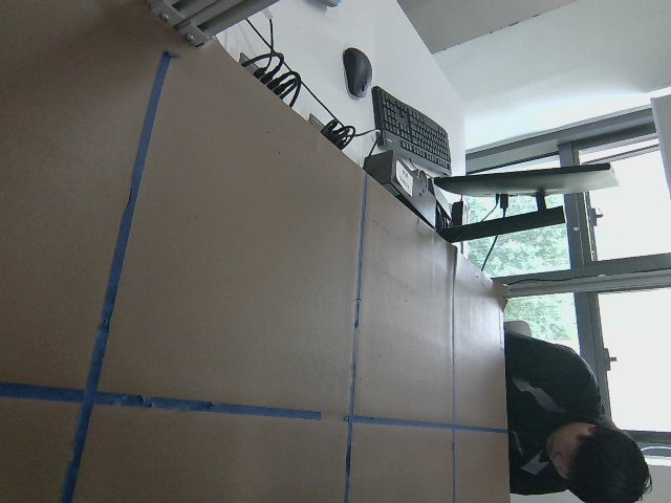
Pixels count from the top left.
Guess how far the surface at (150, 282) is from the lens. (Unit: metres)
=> 0.447 metres
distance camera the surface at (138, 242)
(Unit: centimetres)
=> 44.3 centimetres
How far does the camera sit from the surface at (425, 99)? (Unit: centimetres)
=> 142.1 centimetres
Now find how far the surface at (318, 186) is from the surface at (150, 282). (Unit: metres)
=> 0.317 metres
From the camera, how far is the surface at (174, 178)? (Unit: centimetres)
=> 48.5 centimetres
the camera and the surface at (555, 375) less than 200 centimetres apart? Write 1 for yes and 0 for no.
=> 1
